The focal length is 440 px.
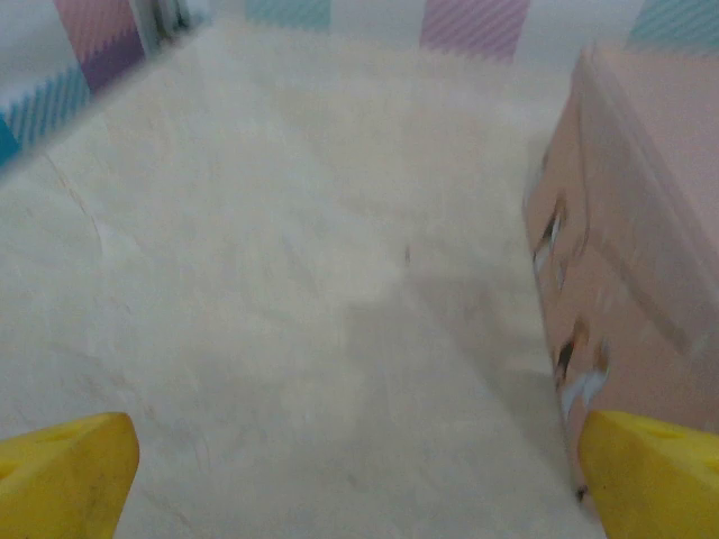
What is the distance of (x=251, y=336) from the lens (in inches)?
7.21

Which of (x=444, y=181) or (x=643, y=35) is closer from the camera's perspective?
(x=444, y=181)

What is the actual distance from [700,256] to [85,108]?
42.5cm

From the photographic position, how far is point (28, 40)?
317 mm

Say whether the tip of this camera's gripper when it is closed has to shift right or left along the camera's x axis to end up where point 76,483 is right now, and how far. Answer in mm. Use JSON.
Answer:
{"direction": "left", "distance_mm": 49}

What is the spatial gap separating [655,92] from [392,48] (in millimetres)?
289

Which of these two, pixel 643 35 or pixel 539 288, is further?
pixel 643 35

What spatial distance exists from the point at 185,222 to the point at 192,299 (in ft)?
0.169

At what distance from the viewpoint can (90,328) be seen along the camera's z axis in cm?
18.2

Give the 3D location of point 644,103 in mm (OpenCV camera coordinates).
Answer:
(105, -60, 157)

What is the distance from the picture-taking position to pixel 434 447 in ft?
0.513

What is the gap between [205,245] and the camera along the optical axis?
21.6 centimetres

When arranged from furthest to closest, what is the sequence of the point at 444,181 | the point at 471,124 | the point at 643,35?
1. the point at 643,35
2. the point at 471,124
3. the point at 444,181

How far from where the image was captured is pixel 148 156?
264mm

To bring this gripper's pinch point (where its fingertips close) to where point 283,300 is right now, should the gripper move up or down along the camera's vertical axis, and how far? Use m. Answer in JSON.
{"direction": "up", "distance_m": 0.022}

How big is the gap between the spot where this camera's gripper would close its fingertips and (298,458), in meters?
0.069

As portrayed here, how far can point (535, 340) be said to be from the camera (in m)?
0.189

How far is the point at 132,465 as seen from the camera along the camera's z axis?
93 mm

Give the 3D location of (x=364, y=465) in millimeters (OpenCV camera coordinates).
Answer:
(4, 67, 151)

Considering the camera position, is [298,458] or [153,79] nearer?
[298,458]

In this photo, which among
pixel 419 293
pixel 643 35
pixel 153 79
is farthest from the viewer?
pixel 643 35

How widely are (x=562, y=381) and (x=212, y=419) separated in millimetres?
132

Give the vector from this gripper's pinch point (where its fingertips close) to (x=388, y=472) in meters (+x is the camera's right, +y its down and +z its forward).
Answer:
(0.011, 0.034, 0.057)

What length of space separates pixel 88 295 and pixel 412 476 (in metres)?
0.155

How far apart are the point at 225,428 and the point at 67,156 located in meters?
0.204

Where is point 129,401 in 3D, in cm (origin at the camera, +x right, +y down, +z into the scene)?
(-8.3, 4.8, 16.2)

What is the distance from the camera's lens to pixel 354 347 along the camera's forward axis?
0.182 metres
